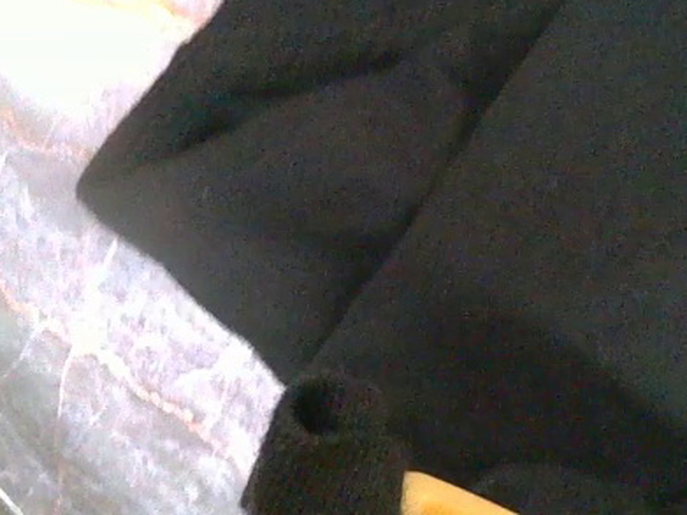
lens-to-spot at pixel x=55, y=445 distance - 17.4 cm
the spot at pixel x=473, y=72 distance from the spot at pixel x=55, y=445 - 13.4 cm
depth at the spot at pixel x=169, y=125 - 14.2 cm
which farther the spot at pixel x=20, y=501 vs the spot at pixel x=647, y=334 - The spot at pixel x=20, y=501
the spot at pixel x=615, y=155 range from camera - 13.3 cm
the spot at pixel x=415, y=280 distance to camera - 14.0 cm
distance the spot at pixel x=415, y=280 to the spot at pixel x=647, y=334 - 4.9 cm
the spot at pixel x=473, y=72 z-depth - 13.9 cm
